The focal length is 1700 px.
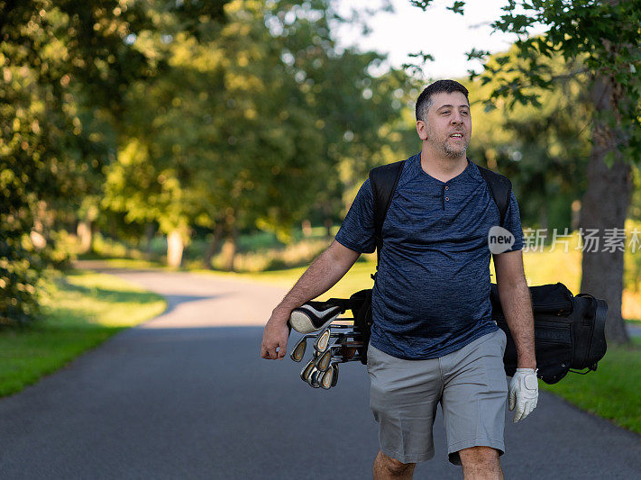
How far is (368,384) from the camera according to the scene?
18.8m

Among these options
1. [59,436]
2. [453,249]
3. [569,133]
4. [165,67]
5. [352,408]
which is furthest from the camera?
[569,133]

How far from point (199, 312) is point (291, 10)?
39.9 meters

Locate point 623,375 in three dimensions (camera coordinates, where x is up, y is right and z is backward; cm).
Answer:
(-155, 346, -1936)

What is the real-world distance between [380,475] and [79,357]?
54.7 feet

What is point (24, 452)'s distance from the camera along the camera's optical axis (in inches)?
465

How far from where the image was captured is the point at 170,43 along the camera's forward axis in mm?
76215

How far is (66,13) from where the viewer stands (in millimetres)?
21529

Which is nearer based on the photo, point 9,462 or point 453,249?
point 453,249

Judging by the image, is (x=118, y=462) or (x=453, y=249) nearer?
(x=453, y=249)

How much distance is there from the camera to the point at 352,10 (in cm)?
7818

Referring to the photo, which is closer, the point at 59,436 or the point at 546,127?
the point at 59,436

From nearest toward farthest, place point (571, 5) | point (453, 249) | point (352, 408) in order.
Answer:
point (453, 249) < point (571, 5) < point (352, 408)

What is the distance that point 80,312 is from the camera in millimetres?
41305

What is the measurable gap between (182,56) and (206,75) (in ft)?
7.59

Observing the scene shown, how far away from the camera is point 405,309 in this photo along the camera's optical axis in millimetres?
6573

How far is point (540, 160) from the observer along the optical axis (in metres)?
35.0

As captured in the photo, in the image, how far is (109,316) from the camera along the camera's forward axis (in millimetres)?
39082

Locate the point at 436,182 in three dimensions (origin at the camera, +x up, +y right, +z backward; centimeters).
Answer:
(23, 46, -676)

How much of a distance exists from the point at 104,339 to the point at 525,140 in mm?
8801

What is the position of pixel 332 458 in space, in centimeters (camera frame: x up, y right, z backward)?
(-149, 8, -1153)

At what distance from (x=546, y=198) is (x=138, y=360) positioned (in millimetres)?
12988

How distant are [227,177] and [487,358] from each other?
72.2 m
